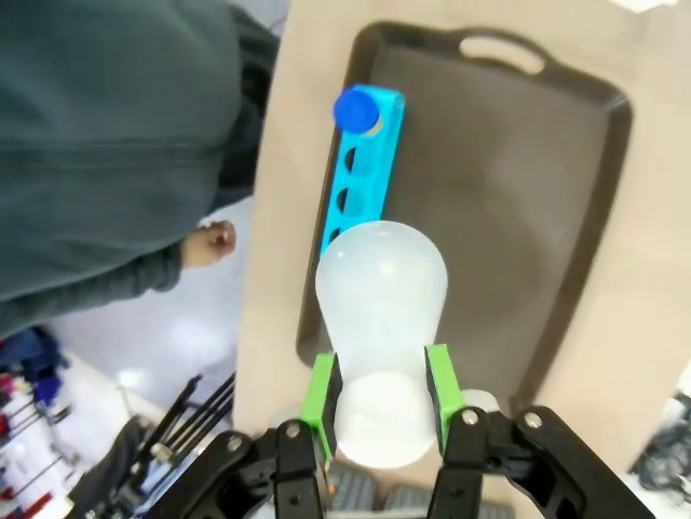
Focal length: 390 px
- the spot at pixel <364, 380> distance to camera: 13.2 cm
- shallower of the spot at pixel <536, 281> and the spot at pixel <48, 362>: The spot at pixel <536, 281>
- the spot at pixel <536, 281>–the spot at pixel <632, 345> distance: 16.0 cm
- the spot at pixel <130, 144> observed depth: 29.7 cm
